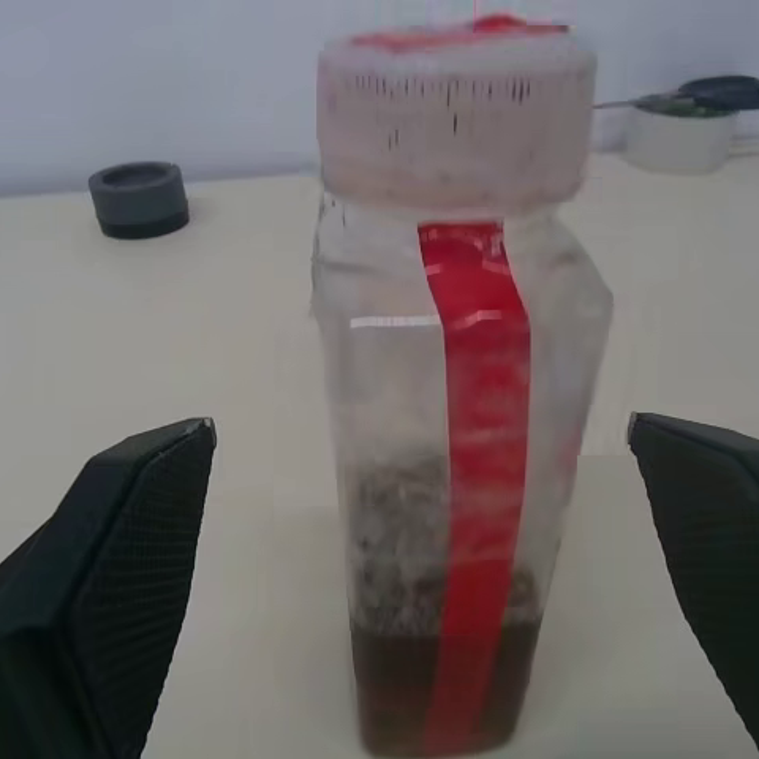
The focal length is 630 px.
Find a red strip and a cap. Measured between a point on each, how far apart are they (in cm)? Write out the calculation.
Red strip: at (486, 324), depth ≈ 9.0 cm
Cap: at (141, 201), depth ≈ 41.5 cm
Offset in the image plane ≈ 20.6 cm
Depth offset = 41.5 - 9.0 = 32.5 cm
Total distance = √(offset in the image plane² + depth offset²) = √(20.6² + 32.5²) = 38.5 cm
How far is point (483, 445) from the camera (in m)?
0.10
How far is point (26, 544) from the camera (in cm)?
6.6
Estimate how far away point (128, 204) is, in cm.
41.4
